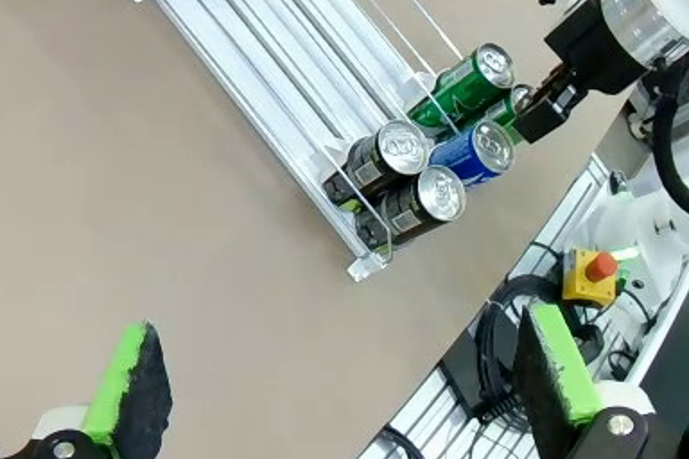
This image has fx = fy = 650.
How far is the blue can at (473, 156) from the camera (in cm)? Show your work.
Actual size ≈ 5.0 cm
Edges: (460, 133), (487, 179)
Size in pixels = sqrt((487 - 460)^2 + (179 - 133)^2) = 53 px
Distance from the camera = focal length * actual size / size in pixels = 650 * 5.0 / 53 = 61.3 cm
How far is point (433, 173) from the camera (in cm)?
56.3
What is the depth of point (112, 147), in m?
0.581
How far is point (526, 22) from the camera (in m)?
0.907
